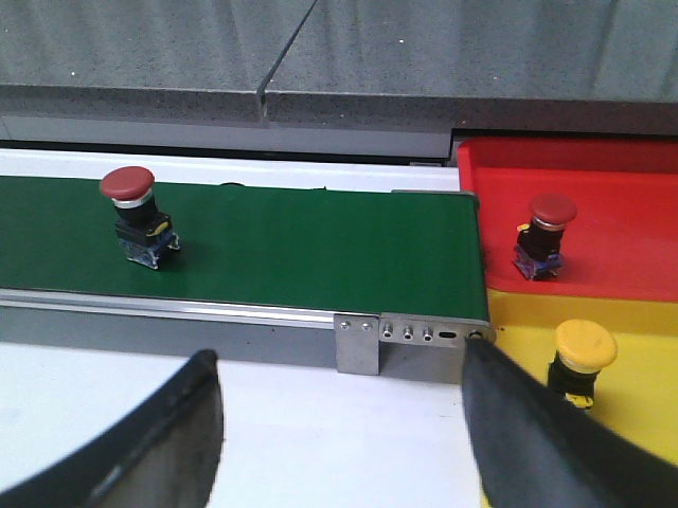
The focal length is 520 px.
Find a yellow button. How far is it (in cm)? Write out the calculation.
Pixel: (587, 348)
Endpoints: (586, 321), (586, 373)
Span in pixels = 373 − 321 = 52 px
Physical span ≈ 3.5 cm
Depth = focal length × physical span / span in pixels = 520 × 3.5 / 52 = 35.0 cm
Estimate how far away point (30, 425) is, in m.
0.397
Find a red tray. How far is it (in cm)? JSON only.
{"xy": [620, 243], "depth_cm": 51.3}
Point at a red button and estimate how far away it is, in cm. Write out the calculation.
Pixel: (125, 184)
Endpoints: (101, 183), (153, 183)
Span in pixels = 153 − 101 = 52 px
Physical span ≈ 3.7 cm
Depth = focal length × physical span / span in pixels = 520 × 3.7 / 52 = 37.0 cm
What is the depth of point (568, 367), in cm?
34.3
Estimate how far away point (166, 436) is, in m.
0.082
